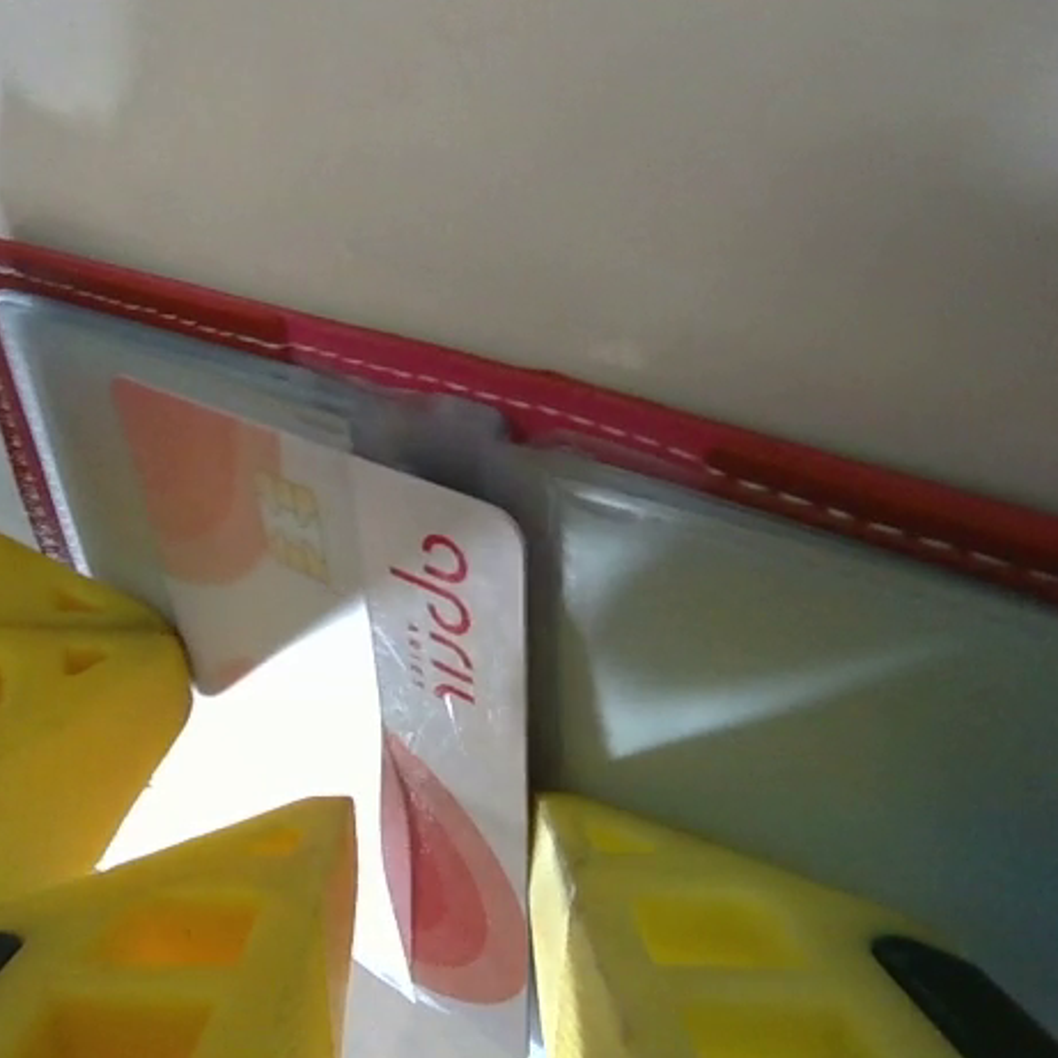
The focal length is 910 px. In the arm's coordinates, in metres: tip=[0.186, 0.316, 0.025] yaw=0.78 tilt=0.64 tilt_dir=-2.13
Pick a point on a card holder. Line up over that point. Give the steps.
Card holder: pixel (887, 682)
Going straight down, the gripper lands at: (463, 817)
Gap right in the picture: about 0.032 m
Gap up in the picture: about 0.033 m
Picture right, in the arm's axes = (cos(yaw), sin(yaw)) = (cos(0.78), sin(0.78)) = (0.711, 0.703)
Picture up, in the arm's axes = (-sin(yaw), cos(yaw)) = (-0.703, 0.711)
Move = gap right * picture right + gap up * picture up = 0.032 * (0.711, 0.703) + 0.033 * (-0.703, 0.711) = (0.000, 0.046) m
New position = tip + move = (0.186, 0.316) + (0.000, 0.046) = (0.186, 0.362) m
Distance to move = sqrt(0.000^2 + 0.046^2) = 0.046 m
Lined up to begin with (within 0.02 m)? 0.046 >= 0.02, so no
